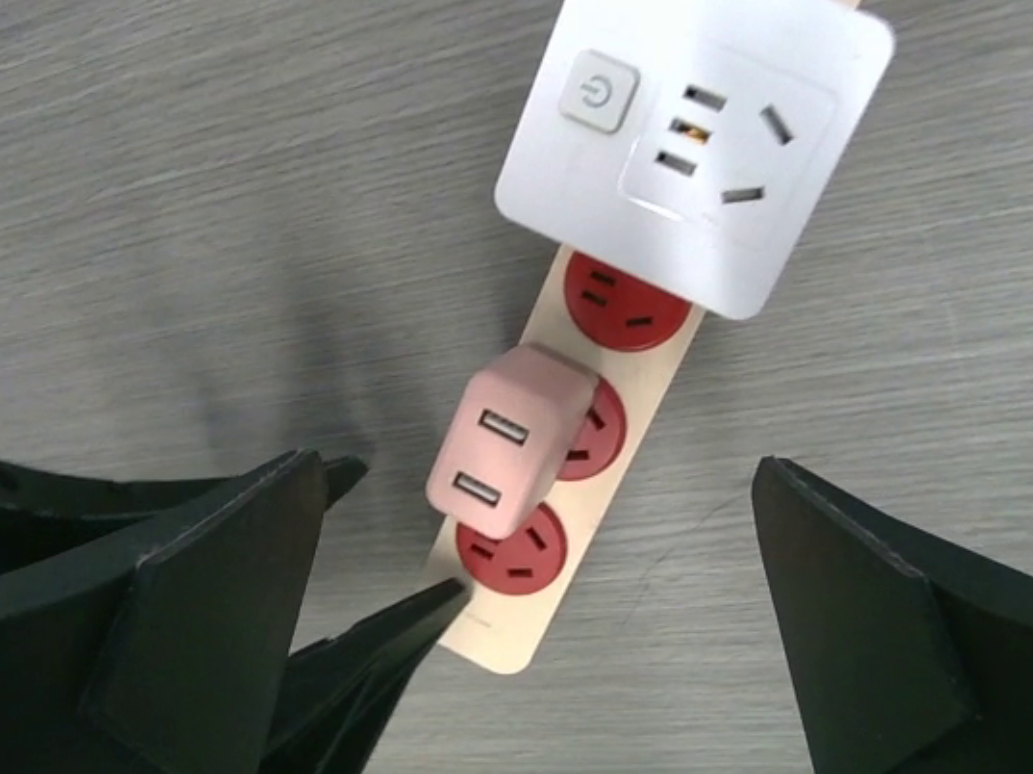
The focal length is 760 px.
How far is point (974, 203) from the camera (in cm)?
21.6
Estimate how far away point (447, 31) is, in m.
0.237
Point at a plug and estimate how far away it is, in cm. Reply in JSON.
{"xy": [522, 407], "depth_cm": 18.1}
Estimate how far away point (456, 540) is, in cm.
24.5
